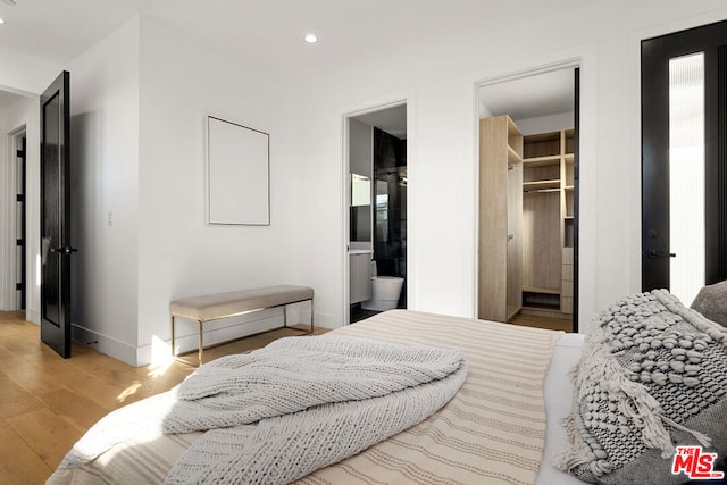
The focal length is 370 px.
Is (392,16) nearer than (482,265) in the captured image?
Yes

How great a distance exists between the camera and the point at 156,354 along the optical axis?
2.93 m

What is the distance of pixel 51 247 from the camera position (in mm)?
3248

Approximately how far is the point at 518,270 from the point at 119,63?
4.76 metres

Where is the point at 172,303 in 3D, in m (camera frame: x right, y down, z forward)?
(-1.55, 0.50, 2.98)

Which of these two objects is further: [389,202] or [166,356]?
[389,202]

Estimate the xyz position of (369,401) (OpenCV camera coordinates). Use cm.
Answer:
(2, 40, 92)

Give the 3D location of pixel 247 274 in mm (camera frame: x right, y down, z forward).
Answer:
(-1158, 316, 3662)

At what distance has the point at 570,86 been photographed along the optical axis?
406 cm

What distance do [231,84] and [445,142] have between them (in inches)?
82.7

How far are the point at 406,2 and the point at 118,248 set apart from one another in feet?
9.62

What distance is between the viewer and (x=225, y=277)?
136 inches

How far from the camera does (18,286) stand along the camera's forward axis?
4910 mm

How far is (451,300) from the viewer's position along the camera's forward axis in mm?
3283

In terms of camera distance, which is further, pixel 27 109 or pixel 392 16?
pixel 27 109

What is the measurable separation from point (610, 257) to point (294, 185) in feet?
10.1

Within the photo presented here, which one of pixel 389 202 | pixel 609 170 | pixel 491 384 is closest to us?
pixel 491 384

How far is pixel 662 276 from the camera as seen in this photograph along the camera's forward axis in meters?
2.41

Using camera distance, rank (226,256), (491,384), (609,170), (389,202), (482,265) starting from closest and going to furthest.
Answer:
(491,384) < (609,170) < (226,256) < (482,265) < (389,202)

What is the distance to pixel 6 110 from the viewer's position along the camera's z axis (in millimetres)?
4734

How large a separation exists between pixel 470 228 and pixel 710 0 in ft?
6.78

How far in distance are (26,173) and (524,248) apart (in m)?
6.45

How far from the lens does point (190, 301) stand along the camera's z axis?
115 inches
